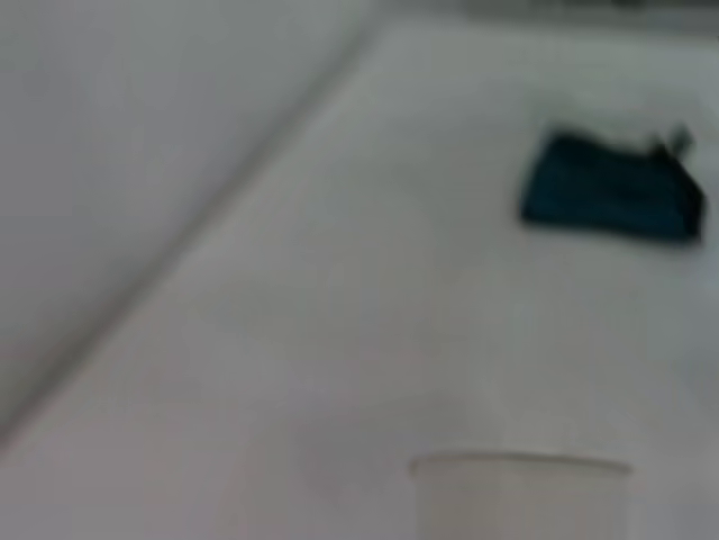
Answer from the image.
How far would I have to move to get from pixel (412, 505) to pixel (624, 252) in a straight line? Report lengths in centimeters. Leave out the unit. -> 25.1
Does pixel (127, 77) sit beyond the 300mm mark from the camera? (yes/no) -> Yes
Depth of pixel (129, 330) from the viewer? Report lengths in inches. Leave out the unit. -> 17.4
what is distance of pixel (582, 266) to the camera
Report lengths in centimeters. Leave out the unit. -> 46.8
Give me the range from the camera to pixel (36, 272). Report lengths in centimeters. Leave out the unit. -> 38.2
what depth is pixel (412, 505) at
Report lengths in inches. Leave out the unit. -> 12.9
